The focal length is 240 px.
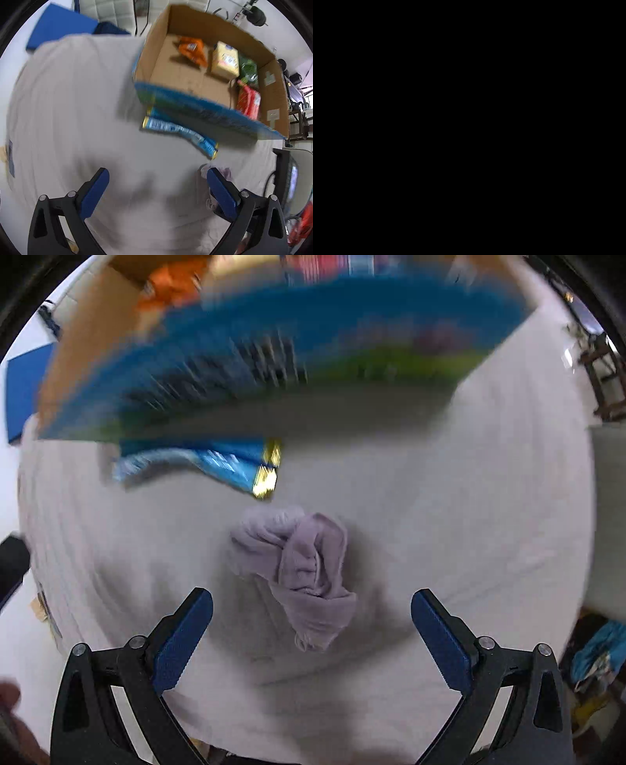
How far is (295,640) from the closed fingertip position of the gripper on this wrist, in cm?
5.3

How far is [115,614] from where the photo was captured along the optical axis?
19.1 cm

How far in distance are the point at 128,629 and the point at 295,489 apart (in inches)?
9.58

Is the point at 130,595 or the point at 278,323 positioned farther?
the point at 130,595

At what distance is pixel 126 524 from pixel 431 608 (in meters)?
0.236

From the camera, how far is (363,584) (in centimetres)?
14.1

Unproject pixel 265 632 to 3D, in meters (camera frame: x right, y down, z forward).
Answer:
(-0.033, 0.079, 0.156)

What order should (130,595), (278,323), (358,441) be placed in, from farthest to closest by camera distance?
(130,595)
(358,441)
(278,323)

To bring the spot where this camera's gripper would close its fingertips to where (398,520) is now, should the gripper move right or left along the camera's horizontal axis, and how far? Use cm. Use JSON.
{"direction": "right", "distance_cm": 4.9}

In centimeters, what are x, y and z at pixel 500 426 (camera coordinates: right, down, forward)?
(13.0, -6.4, 11.8)

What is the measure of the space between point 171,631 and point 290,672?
120 millimetres

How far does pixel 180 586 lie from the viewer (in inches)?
6.49

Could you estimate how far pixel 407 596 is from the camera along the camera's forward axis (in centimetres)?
13.6

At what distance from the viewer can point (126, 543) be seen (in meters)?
0.173

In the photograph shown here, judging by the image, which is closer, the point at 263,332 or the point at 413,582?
the point at 263,332

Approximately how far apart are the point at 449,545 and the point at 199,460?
0.561 feet

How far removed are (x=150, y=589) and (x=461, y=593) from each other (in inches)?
9.62

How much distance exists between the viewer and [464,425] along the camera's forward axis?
0.121 m

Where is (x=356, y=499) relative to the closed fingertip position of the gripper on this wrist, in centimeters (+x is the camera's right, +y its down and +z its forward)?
(2.4, -4.8, 0.6)

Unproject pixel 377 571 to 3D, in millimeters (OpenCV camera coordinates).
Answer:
(39, 31, 138)

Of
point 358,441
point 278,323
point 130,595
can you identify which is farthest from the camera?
point 130,595

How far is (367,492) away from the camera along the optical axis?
0.134m

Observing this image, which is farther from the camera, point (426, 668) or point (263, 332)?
point (426, 668)

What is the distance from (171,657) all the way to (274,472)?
11.2cm

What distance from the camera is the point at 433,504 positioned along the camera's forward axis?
0.128 metres

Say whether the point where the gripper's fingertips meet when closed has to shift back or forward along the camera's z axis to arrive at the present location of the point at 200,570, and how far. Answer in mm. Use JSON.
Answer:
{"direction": "forward", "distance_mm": 30}

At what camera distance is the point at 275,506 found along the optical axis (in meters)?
0.145
